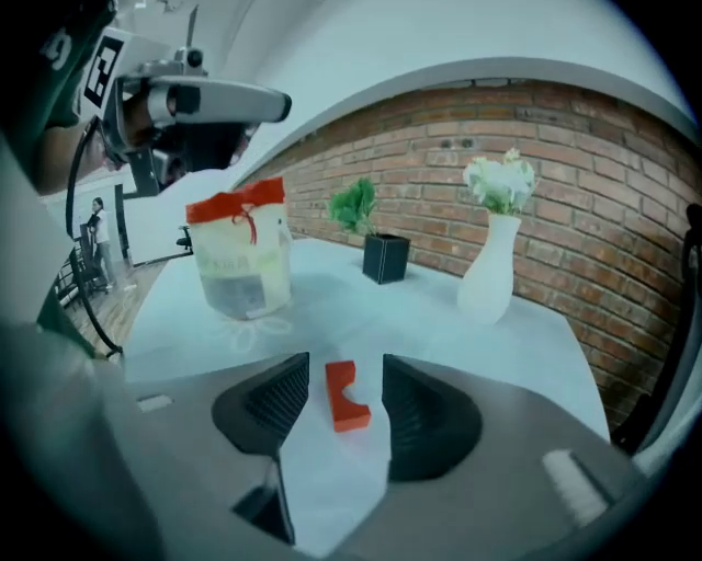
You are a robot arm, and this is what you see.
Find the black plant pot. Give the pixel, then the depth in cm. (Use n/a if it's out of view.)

(x=384, y=256), 38.9 cm

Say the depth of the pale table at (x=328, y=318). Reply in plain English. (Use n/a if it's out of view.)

Along the camera's viewing axis, the pale table at (x=328, y=318) is 27.8 cm out.

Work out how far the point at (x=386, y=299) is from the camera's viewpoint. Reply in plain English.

Seen from the camera, the point at (x=386, y=299) lies at a depth of 34.8 cm.

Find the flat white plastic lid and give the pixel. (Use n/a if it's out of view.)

n/a

